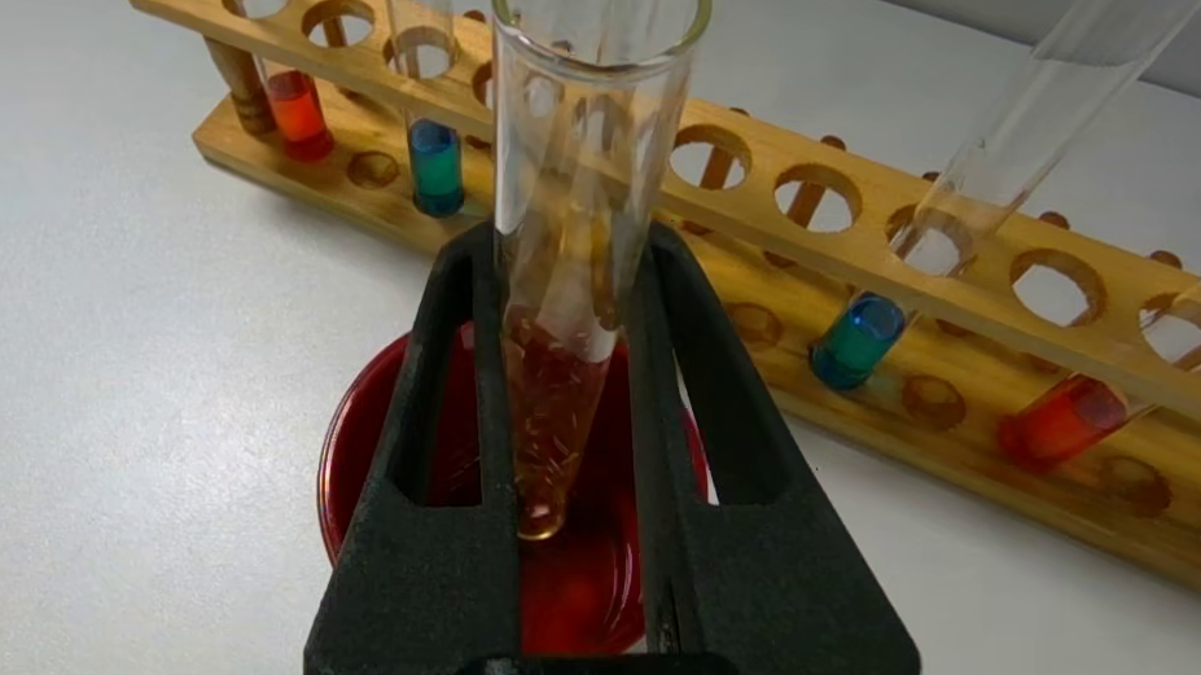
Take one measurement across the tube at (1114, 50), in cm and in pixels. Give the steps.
Actual size ≈ 1.6 cm
Edge pixels: (1066, 13), (1141, 71)
Size in the image = √((1141 - 1066)² + (71 - 13)²) = 95 px
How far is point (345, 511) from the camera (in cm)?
17.7
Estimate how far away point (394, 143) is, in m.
0.327
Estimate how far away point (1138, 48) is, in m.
0.146
